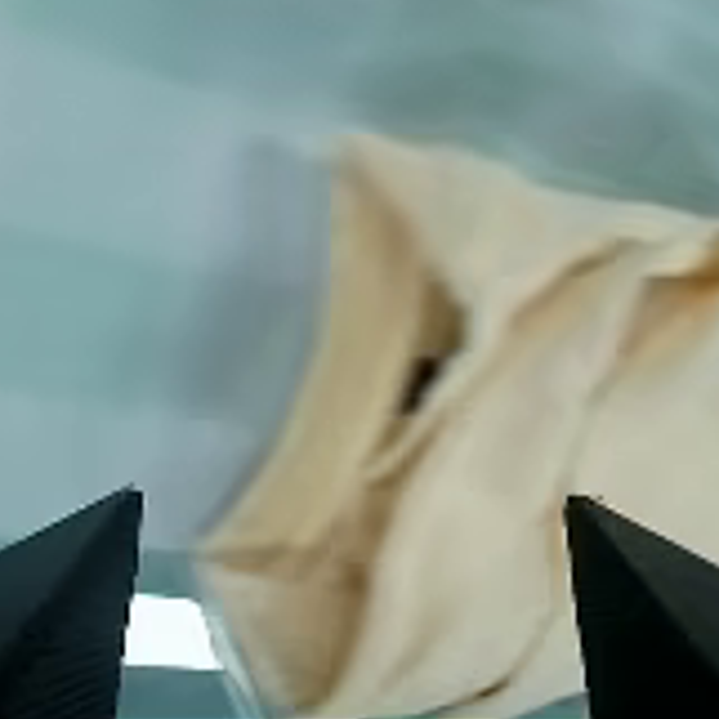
Comparing pixel (564,587) and pixel (386,247), the more distant object is pixel (564,587).
Comparing pixel (372,381) and pixel (104,55), the more distant object is pixel (372,381).
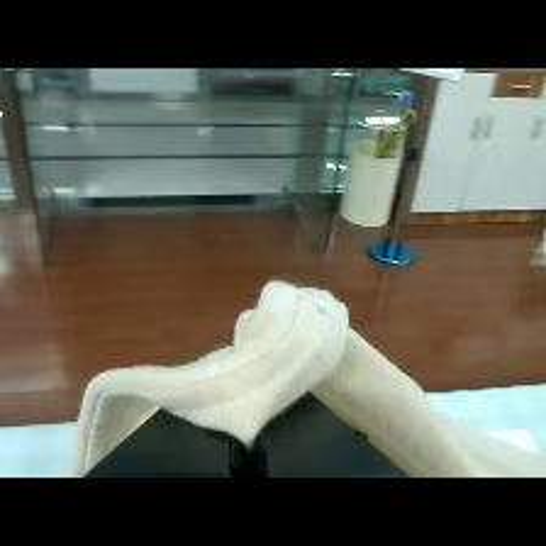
Comparing pixel (500,400) and pixel (47,442), the more distant object is pixel (500,400).
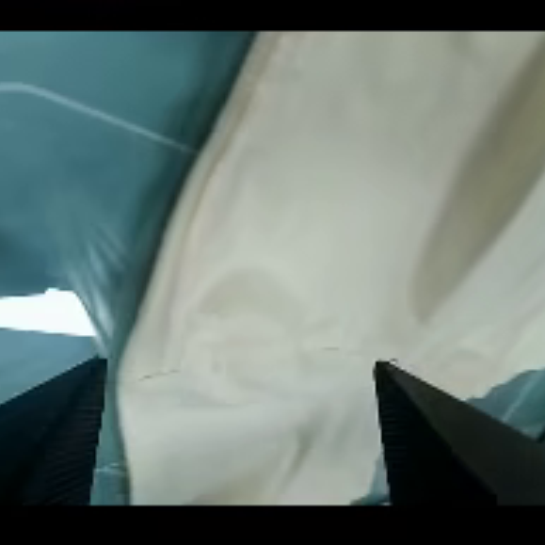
Comparing pixel (286,405) and pixel (258,323), the more distant object is pixel (286,405).
